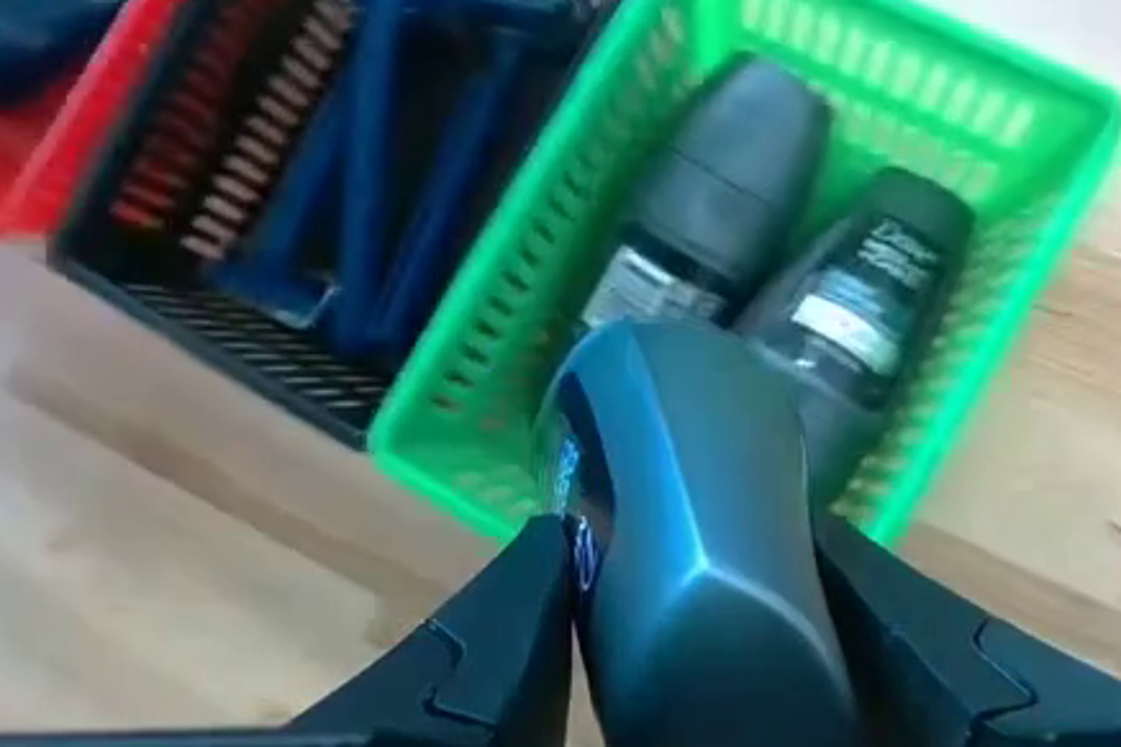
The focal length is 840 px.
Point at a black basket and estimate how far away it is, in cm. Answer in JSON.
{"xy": [206, 132], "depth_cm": 23.8}
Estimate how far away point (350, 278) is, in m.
0.24
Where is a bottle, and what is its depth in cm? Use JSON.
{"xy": [840, 322], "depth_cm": 19.7}
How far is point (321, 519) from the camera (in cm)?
25.6
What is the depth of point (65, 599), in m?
0.27
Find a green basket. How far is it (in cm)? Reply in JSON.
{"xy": [960, 111], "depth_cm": 20.2}
